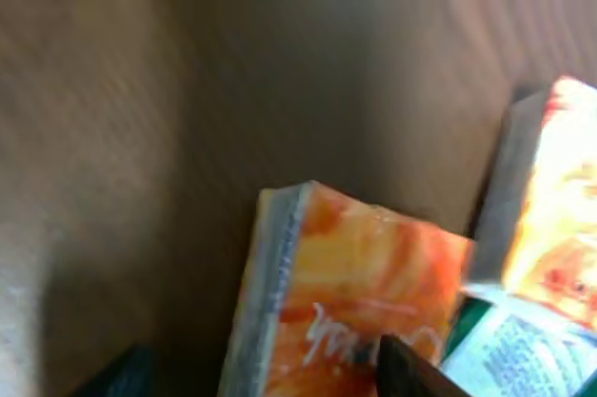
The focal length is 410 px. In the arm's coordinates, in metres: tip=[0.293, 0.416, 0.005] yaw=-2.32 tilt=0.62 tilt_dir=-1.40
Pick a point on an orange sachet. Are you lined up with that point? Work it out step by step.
Orange sachet: at (341, 314)
Spot straight below the gripper: (254, 375)
Offset right in the image ≈ 0.013 m
Offset up in the image ≈ 0.015 m
Image right, in the arm's axes = (cos(yaw), sin(yaw)) = (cos(-2.32), sin(-2.32)) = (-0.681, -0.732)
Image up, in the arm's axes = (-sin(yaw), cos(yaw)) = (0.732, -0.681)
Move = offset right * image right + offset up * image up = 0.013 * (-0.681, -0.732) + 0.015 * (0.732, -0.681) = (0.002, -0.020) m
Goal = tip + move = (0.293, 0.416) + (0.002, -0.020) = (0.295, 0.396) m
Distance to move = sqrt(0.002^2 + (-0.020)^2) = 0.02010 m
Lined up (within 0.02 m)? 0.02010 >= 0.02, so no
